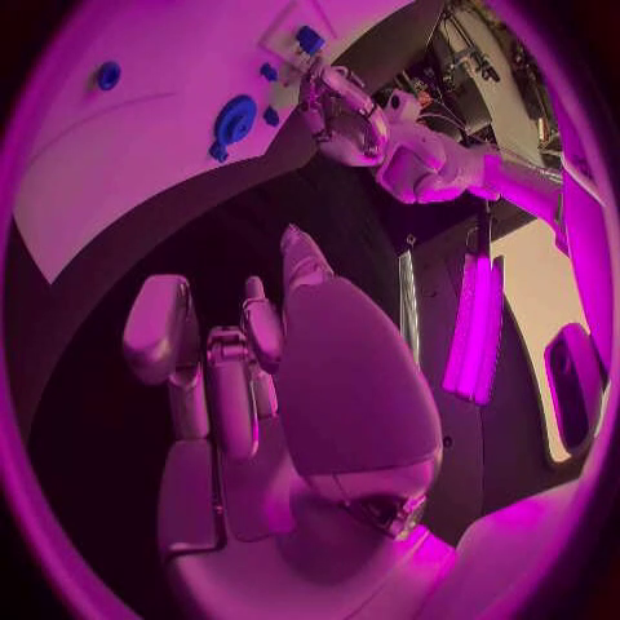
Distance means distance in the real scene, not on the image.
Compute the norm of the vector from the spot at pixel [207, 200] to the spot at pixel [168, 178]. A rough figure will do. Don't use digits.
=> Sixteen centimetres.
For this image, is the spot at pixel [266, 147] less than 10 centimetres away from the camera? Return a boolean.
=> False
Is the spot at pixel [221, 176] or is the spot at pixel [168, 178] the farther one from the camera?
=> The spot at pixel [221, 176].
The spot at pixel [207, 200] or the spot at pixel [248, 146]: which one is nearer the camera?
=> The spot at pixel [248, 146].
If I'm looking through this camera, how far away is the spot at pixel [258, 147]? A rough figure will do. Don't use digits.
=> Twenty-eight centimetres.
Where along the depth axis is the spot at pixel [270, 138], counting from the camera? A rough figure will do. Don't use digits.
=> Twenty-eight centimetres.
